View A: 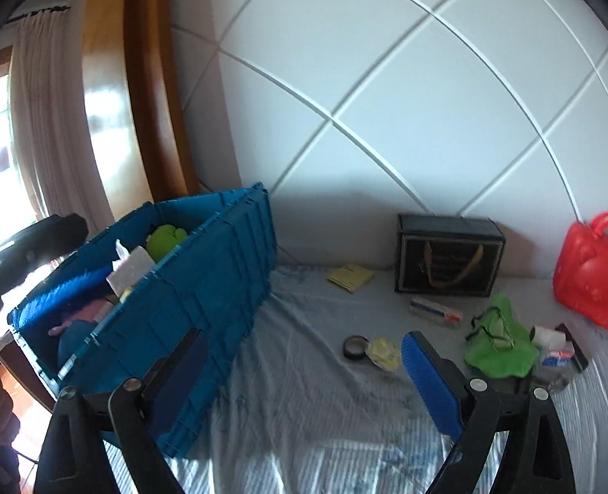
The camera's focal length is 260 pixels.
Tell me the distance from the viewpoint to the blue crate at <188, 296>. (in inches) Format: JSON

{"estimate_in": 12.1}

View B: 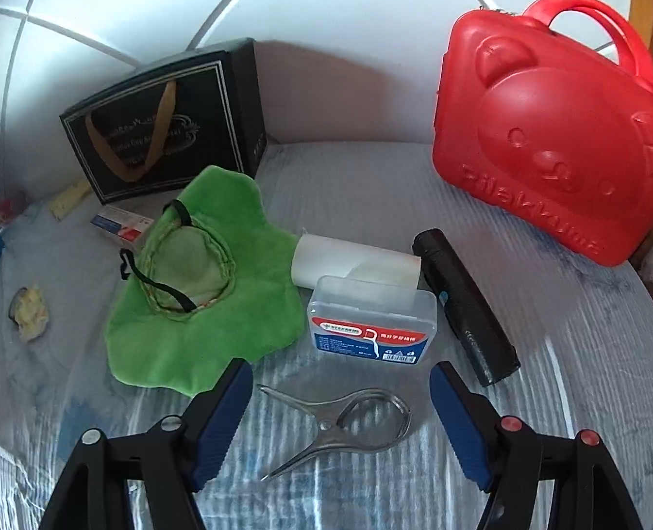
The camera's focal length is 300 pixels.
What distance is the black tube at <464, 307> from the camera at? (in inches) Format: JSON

{"estimate_in": 8.6}

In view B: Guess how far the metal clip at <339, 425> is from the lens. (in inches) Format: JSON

{"estimate_in": 7.0}

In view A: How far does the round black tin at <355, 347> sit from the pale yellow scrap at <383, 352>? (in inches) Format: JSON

{"estimate_in": 2.3}

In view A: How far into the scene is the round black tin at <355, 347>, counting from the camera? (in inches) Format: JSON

{"estimate_in": 19.0}

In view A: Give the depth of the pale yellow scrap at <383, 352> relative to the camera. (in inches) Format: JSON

{"estimate_in": 18.0}

